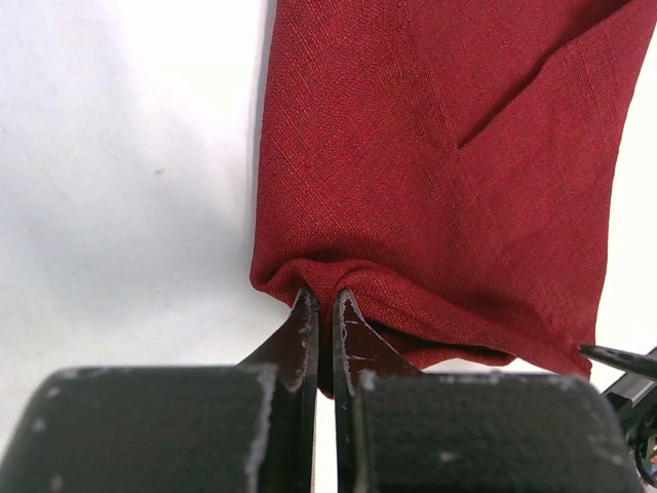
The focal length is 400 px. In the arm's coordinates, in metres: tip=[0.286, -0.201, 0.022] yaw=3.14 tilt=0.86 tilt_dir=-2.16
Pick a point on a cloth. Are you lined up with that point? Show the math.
Cloth: at (441, 139)
Where the gripper would land if lowered vertically: (309, 288)
Error right in the picture ~ 0.068 m
Error up in the picture ~ 0.060 m
Picture right, in the arm's axes = (cos(yaw), sin(yaw)) = (cos(3.14), sin(3.14)) = (-1.000, 0.002)
Picture up, in the arm's axes = (-sin(yaw), cos(yaw)) = (-0.002, -1.000)
Move = error right * picture right + error up * picture up = 0.068 * (-1.000, 0.002) + 0.060 * (-0.002, -1.000) = (-0.068, -0.060) m
Target = tip + move = (0.286, -0.201) + (-0.068, -0.060) = (0.218, -0.261) m
Distance to move = sqrt((-0.068)**2 + (-0.060)**2) = 0.091 m
Lined up (within 0.02 m)? 0.091 >= 0.02, so no
